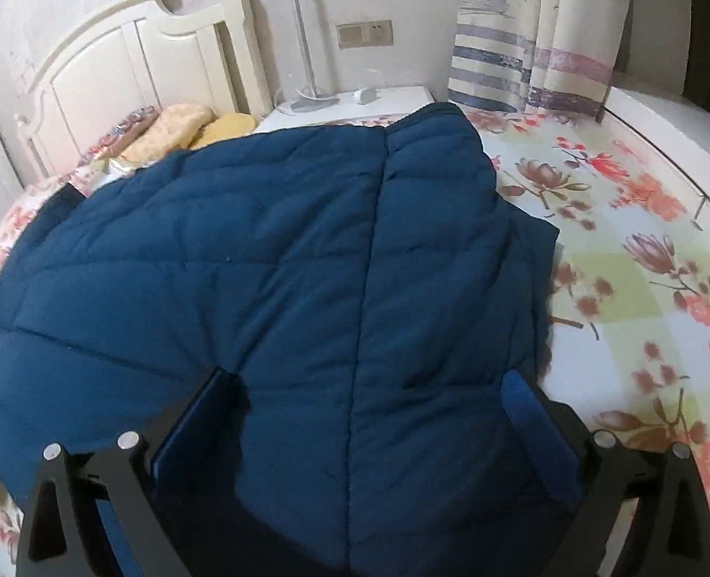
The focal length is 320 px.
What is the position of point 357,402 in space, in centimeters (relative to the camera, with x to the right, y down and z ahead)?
(0.1, 3.8, 10.5)

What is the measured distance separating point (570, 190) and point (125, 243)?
332 mm

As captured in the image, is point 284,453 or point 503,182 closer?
point 284,453

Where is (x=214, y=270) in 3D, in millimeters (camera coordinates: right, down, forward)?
(-67, -9, 144)

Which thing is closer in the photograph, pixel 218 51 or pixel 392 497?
pixel 392 497

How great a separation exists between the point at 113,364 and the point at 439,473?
14.8 cm

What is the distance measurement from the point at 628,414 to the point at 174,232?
0.25 m

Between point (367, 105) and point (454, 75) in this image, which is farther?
point (367, 105)

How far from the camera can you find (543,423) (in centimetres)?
7.5

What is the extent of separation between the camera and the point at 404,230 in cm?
13.6

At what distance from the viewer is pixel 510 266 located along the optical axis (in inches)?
4.91

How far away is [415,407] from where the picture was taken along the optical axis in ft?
0.34

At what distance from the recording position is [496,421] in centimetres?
9.9

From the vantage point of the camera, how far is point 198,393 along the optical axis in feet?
0.30

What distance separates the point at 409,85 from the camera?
0.91 meters

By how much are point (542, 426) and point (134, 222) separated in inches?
9.23

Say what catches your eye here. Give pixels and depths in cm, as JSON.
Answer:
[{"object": "white nightstand", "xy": [405, 101], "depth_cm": 80.4}]

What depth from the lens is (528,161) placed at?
254 millimetres
